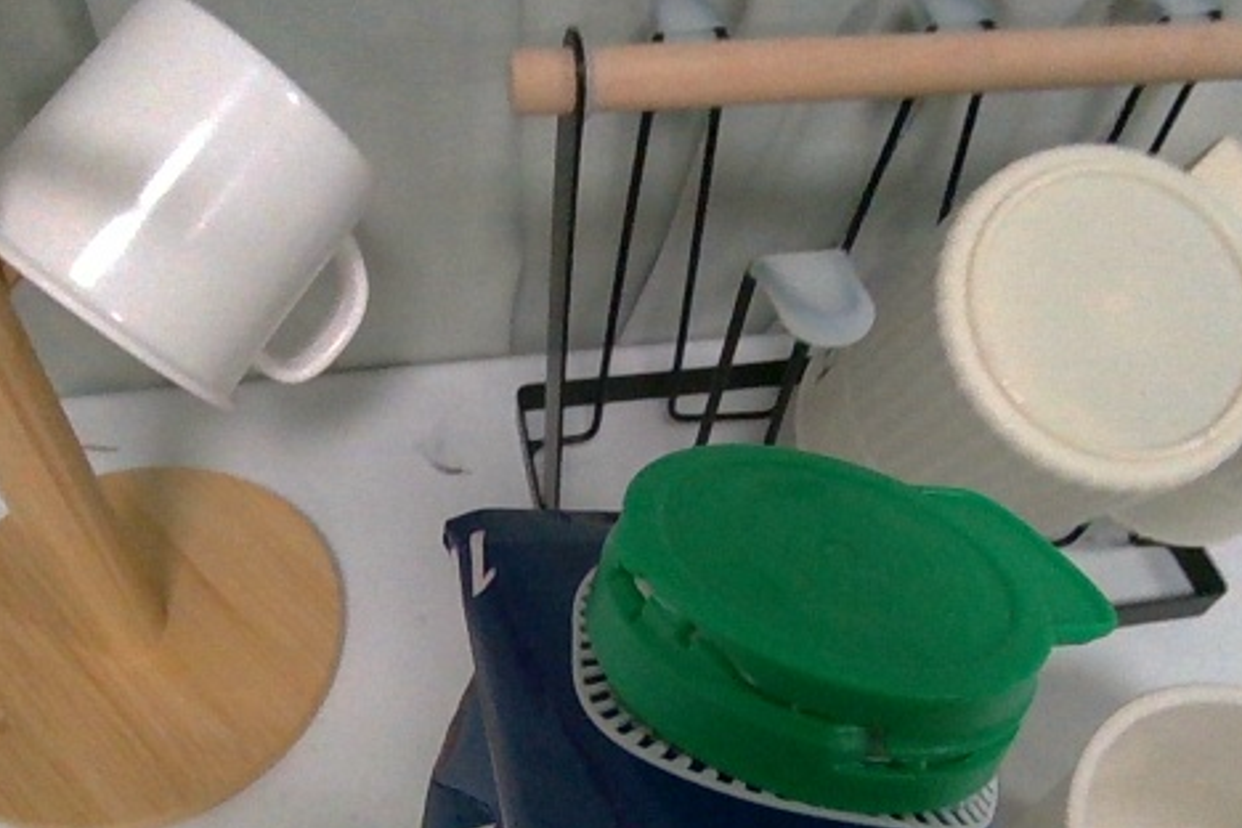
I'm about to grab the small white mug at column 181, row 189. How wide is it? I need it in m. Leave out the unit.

0.089

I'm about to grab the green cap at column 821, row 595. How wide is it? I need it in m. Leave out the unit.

0.030

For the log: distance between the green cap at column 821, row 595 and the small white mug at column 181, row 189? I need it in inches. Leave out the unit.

7.6

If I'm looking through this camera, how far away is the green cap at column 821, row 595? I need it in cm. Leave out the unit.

7.1

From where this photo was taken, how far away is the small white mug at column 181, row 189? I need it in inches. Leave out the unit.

8.6

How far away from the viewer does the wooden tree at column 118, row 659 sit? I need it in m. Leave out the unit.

0.308

